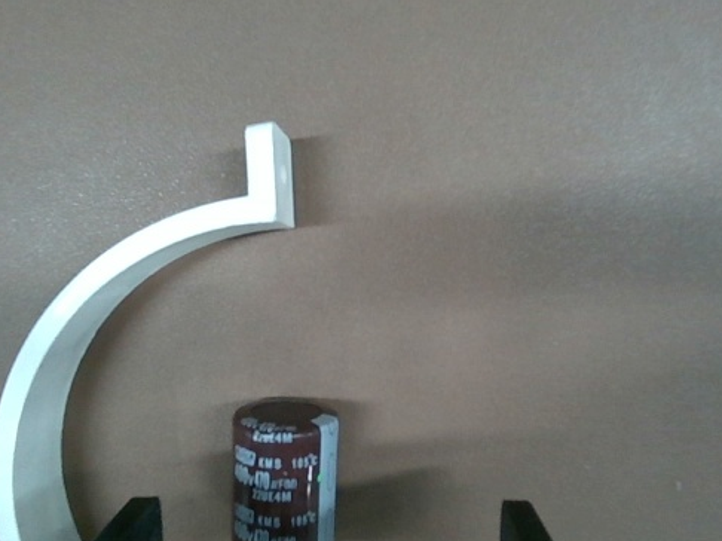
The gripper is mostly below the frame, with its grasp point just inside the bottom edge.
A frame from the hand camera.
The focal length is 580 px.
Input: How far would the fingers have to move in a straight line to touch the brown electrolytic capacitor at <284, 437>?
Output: ~36 millimeters.
